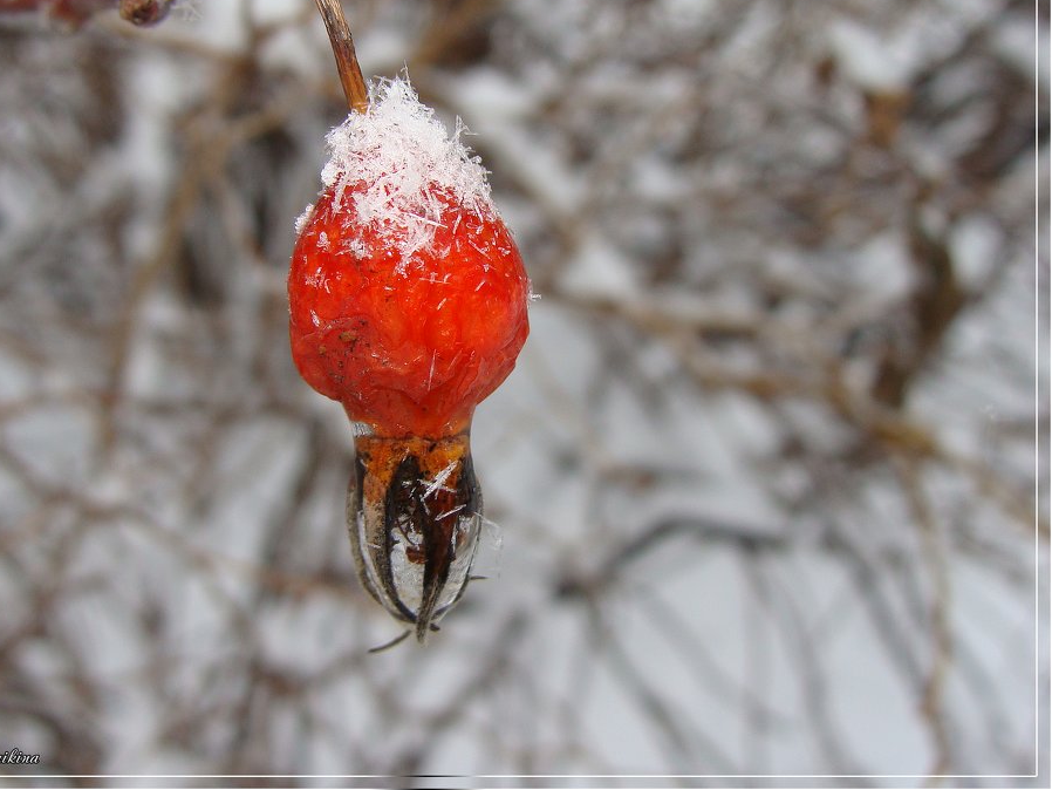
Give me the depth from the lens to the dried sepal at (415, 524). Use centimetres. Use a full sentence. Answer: From where the picture was taken, the dried sepal at (415, 524) is about 5.6 centimetres away.
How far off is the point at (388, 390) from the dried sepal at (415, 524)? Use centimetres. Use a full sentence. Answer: distance from the dried sepal at (415, 524) to the point at (388, 390) is roughly 0.7 centimetres
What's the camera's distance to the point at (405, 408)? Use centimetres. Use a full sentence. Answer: The estimated depth of the point at (405, 408) from the camera is 5.6 centimetres.
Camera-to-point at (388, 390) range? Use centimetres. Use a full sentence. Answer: Looking through the camera, the point at (388, 390) is about 5.6 centimetres away.
